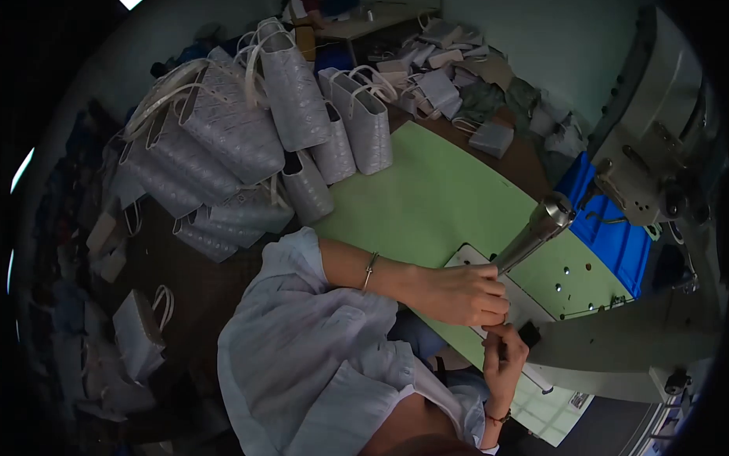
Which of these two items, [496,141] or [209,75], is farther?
[496,141]

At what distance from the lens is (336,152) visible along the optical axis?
682 mm

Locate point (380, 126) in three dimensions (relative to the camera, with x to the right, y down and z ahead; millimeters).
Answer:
(41, -273, 606)

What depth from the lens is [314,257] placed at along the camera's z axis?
342 millimetres

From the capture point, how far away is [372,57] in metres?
2.04

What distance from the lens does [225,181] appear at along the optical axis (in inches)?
19.24

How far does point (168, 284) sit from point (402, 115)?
179.9 cm

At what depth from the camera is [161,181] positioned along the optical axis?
15.50 inches

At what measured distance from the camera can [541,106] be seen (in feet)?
5.09

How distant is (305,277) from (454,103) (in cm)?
199.0

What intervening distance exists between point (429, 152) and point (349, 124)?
0.30m

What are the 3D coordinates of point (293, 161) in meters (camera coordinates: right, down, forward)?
(-0.169, -0.157, 0.536)

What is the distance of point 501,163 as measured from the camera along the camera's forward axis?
1443 mm

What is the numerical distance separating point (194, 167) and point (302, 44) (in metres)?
2.02

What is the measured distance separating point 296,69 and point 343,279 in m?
0.35

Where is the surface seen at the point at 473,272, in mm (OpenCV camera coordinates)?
(132, 55, 269)

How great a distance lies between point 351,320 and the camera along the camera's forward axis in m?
0.28

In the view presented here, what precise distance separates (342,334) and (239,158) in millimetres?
382

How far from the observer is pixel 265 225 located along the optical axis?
70.6 centimetres

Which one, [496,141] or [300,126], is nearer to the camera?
[300,126]
